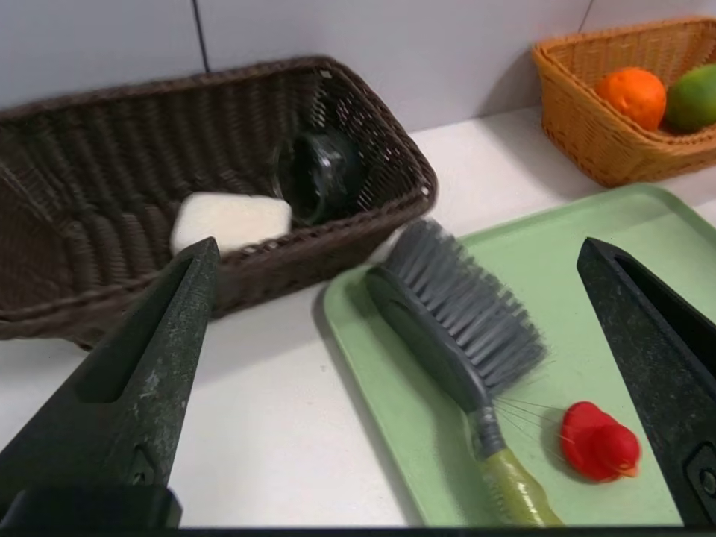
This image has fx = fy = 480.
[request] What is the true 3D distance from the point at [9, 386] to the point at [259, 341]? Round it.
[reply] 7 inches
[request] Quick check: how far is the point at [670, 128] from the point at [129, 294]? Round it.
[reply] 24 inches
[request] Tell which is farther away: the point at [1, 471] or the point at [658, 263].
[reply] the point at [658, 263]
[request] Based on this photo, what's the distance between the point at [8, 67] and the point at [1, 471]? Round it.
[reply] 15 inches
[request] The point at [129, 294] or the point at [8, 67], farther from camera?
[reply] the point at [8, 67]
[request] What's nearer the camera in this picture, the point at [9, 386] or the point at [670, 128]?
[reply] the point at [9, 386]
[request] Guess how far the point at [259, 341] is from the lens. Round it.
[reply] 14 inches
